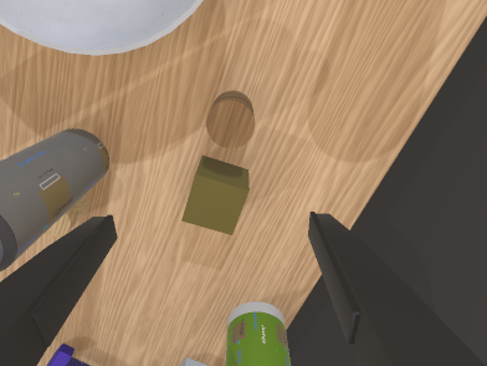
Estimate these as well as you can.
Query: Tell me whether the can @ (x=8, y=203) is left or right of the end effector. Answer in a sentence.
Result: Relative to the gripper, the can @ (x=8, y=203) is on the left.
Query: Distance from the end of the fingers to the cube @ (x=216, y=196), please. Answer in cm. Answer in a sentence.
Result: From the end effector fingertips to the cube @ (x=216, y=196) it is 14.0 centimeters.
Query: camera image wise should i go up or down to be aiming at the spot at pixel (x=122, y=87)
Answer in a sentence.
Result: To point right at the spot at pixel (x=122, y=87), the image-frame shift for the gripper is up.
